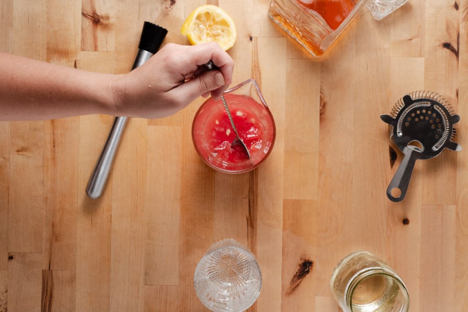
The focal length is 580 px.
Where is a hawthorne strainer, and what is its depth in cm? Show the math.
Location: (418, 134)
Endpoints: (391, 200), (435, 93)
Span in the image = sqrt((435 - 391)**2 + (200 - 93)**2) = 116 px
Physical span ~ 14.2 cm
Depth = focal length * physical span / span in the image = 580 * 14.2 / 116 = 71.0 cm
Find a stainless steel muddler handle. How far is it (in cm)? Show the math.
Location: (119, 122)
Endpoints: (92, 198), (155, 24)
Span in the image = sqrt((155 - 92)**2 + (198 - 24)**2) = 185 px
Physical span ~ 22.7 cm
Depth = focal length * physical span / span in the image = 580 * 22.7 / 185 = 71.2 cm
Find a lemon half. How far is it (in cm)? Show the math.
Location: (210, 26)
Endpoints: (184, 21), (236, 33)
Span in the image = sqrt((236 - 184)**2 + (33 - 21)**2) = 53 px
Physical span ~ 6.5 cm
Depth = focal length * physical span / span in the image = 580 * 6.5 / 53 = 71.1 cm
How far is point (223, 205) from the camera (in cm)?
71.9
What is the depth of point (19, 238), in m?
0.72
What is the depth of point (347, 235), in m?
0.72
